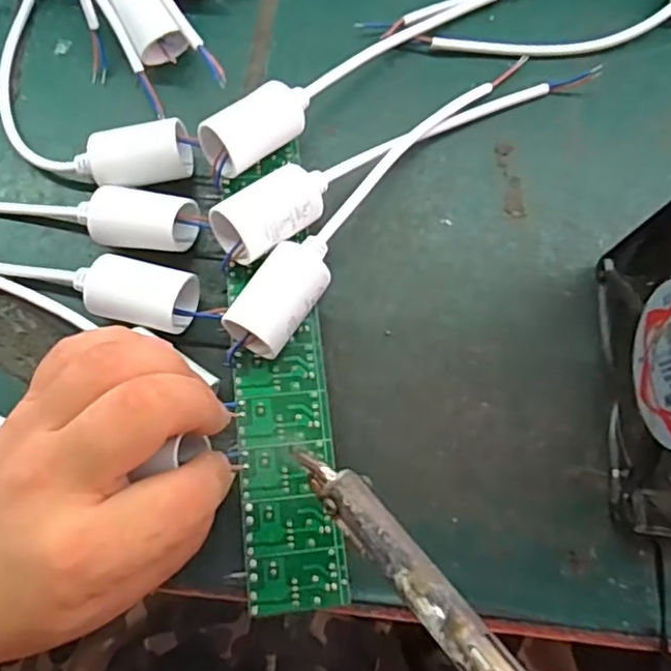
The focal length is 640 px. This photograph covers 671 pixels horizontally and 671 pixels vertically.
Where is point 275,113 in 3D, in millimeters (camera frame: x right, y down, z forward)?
(-27, -102, 282)

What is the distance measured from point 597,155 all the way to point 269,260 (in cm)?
18.2

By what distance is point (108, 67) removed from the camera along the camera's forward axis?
319 mm

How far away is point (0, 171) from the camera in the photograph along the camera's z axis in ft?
1.009

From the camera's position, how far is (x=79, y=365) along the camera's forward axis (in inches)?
8.69

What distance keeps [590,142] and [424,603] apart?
244mm

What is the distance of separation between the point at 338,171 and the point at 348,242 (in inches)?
1.45

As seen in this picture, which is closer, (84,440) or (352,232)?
(84,440)

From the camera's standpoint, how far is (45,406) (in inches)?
8.56

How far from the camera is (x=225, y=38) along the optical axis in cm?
32.9

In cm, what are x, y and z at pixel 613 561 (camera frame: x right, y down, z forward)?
(11.3, 9.0, 28.3)

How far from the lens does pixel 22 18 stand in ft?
1.067

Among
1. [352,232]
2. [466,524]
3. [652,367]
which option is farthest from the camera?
[352,232]

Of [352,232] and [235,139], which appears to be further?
[352,232]

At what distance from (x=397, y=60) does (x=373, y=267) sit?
4.68 inches

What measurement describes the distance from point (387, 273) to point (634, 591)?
0.164 m

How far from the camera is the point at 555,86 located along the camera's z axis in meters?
0.328

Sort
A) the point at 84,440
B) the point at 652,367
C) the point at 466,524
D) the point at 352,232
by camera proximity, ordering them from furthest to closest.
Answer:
1. the point at 352,232
2. the point at 466,524
3. the point at 652,367
4. the point at 84,440

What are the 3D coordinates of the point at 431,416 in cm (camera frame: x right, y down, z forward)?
(4.2, 3.4, 29.3)

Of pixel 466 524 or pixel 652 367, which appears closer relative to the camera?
pixel 652 367

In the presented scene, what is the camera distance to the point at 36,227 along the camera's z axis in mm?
301

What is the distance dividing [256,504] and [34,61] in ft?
0.840

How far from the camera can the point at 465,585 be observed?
0.278 metres
